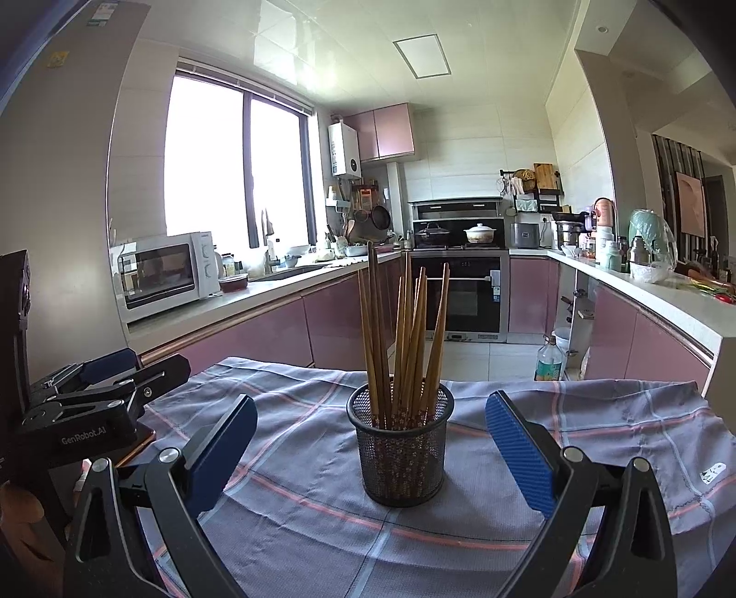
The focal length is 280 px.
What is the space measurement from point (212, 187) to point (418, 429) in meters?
1.721

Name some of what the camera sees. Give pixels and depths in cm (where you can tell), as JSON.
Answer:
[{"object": "black mesh holder", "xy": [399, 448]}, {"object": "microwave", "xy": [166, 272], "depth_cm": 74.6}]

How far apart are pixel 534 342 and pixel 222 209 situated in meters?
2.487

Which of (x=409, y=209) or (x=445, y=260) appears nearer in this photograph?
(x=445, y=260)

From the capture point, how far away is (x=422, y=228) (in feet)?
8.427

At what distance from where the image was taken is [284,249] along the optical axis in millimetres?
1723

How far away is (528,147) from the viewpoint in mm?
2021

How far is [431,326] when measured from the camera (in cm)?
241.5

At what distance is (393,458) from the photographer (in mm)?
198

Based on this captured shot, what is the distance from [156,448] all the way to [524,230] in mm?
2427

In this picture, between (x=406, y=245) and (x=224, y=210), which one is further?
(x=406, y=245)

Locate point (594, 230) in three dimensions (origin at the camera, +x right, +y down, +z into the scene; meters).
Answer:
(1.366, -0.536, 1.249)

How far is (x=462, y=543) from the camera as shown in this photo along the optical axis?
163mm

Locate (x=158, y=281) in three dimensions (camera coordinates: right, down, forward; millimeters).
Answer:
(-685, -119, 724)

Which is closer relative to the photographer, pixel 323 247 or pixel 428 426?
pixel 428 426

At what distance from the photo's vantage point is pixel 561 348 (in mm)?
1424

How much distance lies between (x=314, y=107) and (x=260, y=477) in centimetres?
268.5

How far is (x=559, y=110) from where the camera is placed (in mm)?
1467
